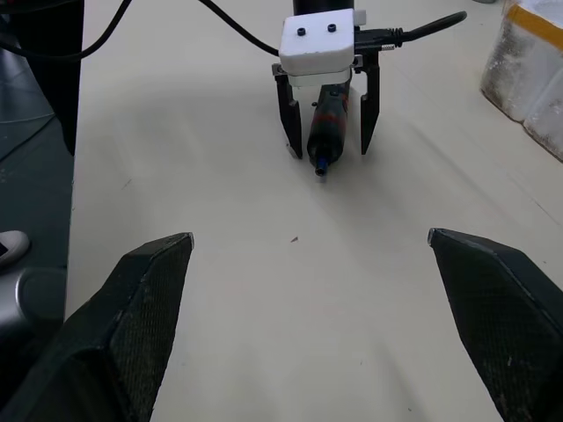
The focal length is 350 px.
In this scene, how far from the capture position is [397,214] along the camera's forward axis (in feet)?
0.94

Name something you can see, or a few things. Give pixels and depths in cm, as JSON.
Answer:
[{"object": "screwdriver", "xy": [327, 122], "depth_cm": 31.0}]

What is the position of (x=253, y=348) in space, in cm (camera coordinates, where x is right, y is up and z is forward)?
(-1.5, -8.5, 21.4)

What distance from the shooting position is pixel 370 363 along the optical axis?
211mm

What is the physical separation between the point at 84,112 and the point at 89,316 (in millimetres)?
355

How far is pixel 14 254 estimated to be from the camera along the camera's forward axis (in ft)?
3.54

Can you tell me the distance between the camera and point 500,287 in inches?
2.78

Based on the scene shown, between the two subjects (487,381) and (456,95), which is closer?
(487,381)

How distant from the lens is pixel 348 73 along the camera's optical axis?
0.21 meters

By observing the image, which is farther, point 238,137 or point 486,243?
point 238,137

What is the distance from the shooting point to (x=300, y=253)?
10.18 inches

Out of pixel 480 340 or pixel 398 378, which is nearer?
pixel 480 340

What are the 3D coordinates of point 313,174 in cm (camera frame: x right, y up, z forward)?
(3.3, 3.3, 31.2)

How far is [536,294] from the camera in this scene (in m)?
0.06

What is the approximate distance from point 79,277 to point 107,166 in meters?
0.11

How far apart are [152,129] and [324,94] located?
0.561ft

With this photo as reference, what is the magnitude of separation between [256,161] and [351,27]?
5.59 inches

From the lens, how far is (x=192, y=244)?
0.10m
